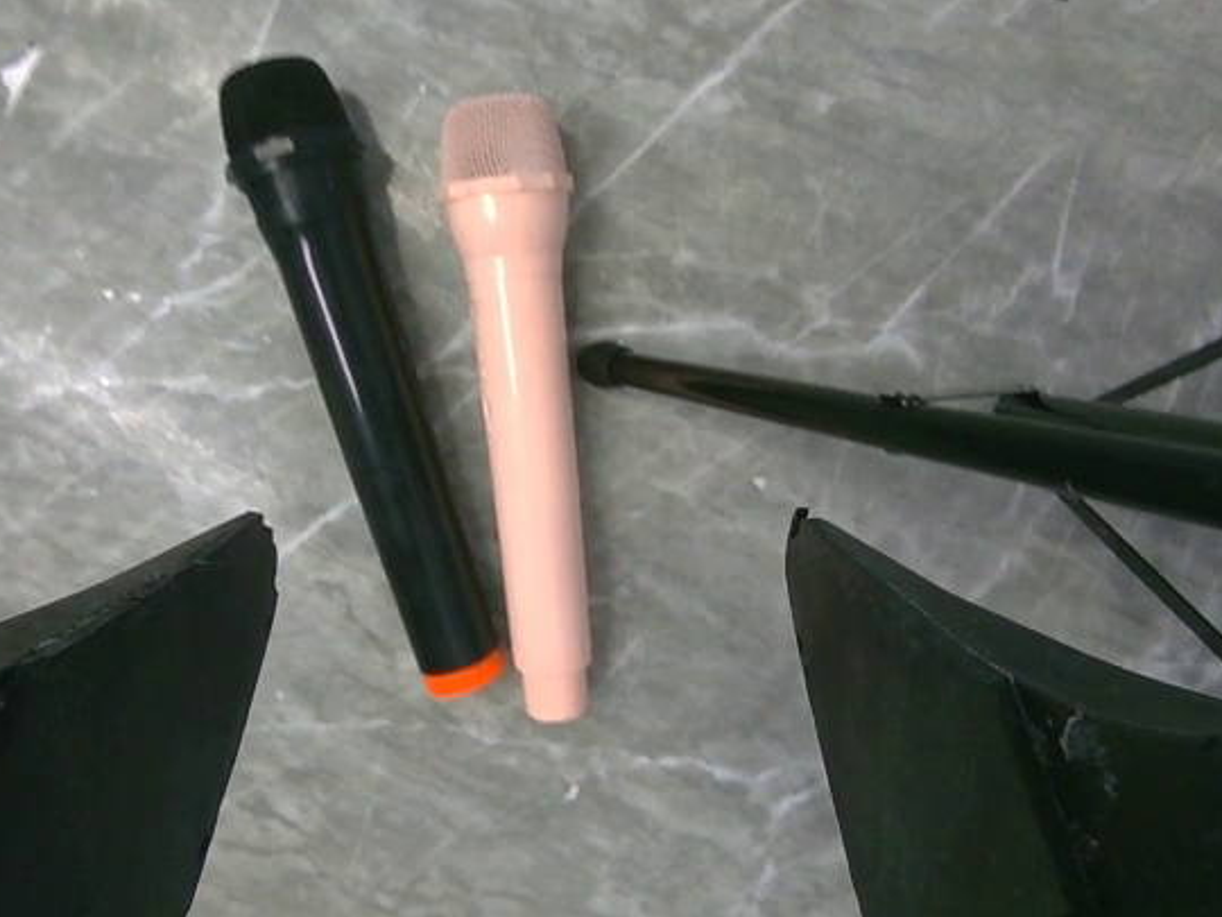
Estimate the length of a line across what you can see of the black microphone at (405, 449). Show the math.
Real size ≈ 24.0 cm
Endpoints: (256, 61), (494, 678)
Size in the image = √((494 − 256)² + (678 − 61)²) = 661 px
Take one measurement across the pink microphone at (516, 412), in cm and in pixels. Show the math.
Real size ≈ 23.3 cm
Endpoints: (502, 93), (530, 716)
Size in the image = √((530 − 502)² + (716 − 93)²) = 624 px
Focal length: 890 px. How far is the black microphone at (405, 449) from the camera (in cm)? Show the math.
Depth = focal length × real size / size in the image = 890 × 24.0 / 661 = 32.3 cm
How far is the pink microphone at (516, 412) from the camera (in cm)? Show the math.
Depth = focal length × real size / size in the image = 890 × 23.3 / 624 = 33.2 cm
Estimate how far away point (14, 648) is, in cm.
8.8
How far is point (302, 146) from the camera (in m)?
0.30
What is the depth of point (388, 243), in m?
0.35
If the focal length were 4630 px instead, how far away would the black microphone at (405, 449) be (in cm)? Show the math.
Depth = focal length × real size / size in the image = 4630 × 24.0 / 661 = 168.1 cm
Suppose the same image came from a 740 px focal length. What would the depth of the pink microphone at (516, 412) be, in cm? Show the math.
Depth = focal length × real size / size in the image = 740 × 23.3 / 624 = 27.6 cm
